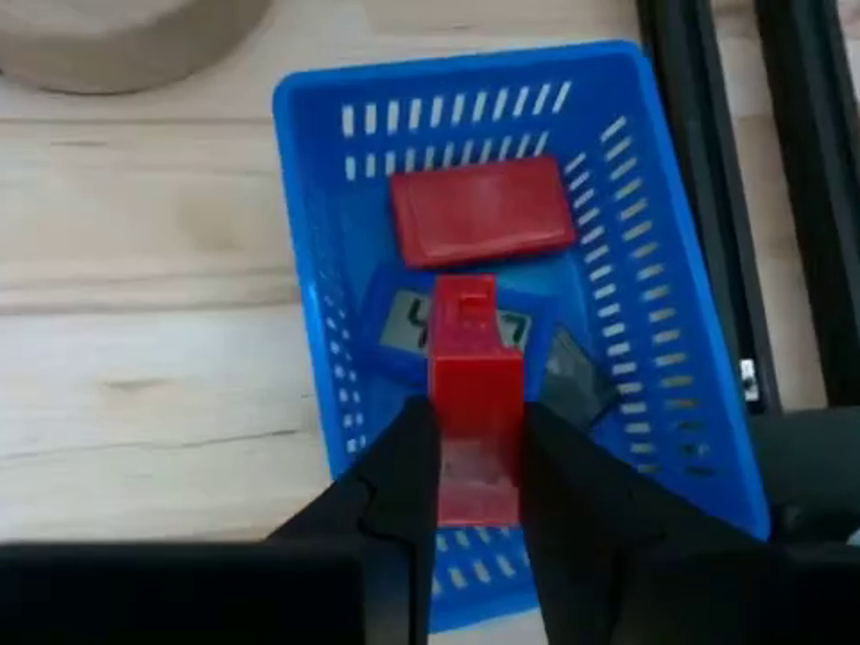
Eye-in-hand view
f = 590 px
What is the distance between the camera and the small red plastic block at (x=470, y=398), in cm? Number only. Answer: 9
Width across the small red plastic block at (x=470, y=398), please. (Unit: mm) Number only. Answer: 14
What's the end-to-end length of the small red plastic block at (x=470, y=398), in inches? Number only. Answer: 2
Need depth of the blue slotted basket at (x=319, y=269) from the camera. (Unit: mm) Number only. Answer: 167
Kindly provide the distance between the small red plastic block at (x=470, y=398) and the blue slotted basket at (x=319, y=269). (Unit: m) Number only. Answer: 0.09
